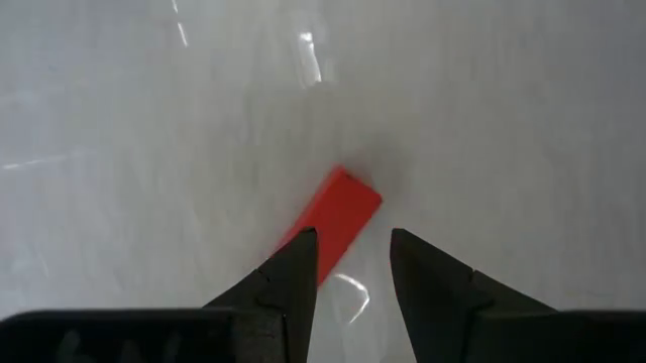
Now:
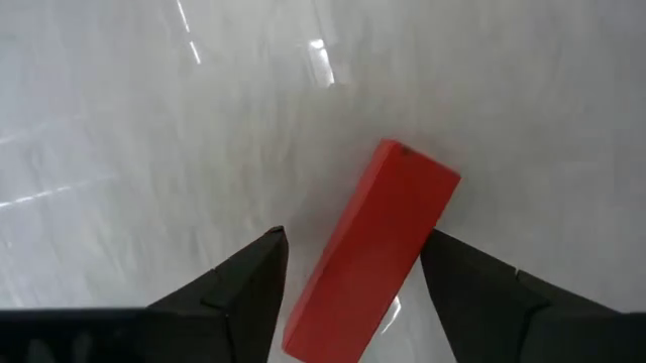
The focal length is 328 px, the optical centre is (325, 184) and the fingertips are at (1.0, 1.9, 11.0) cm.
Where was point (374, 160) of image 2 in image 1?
[326, 180]
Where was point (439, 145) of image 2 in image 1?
[365, 165]
